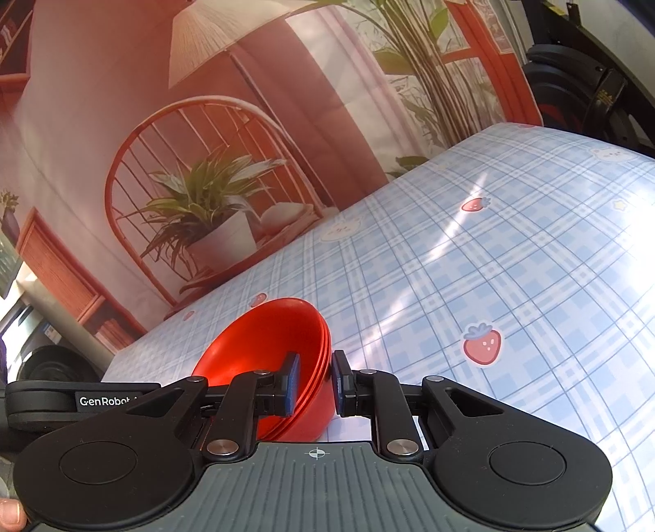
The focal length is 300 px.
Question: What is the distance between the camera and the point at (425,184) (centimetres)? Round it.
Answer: It's roughly 35 centimetres from the lens.

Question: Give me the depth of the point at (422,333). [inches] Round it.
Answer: 8 inches, roughly.

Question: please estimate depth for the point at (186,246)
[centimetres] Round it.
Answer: Looks like 58 centimetres.

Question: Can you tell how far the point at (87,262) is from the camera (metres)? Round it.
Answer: It's 0.57 metres away.

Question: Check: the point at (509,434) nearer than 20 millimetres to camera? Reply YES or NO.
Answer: NO

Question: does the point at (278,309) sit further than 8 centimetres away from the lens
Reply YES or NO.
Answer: YES

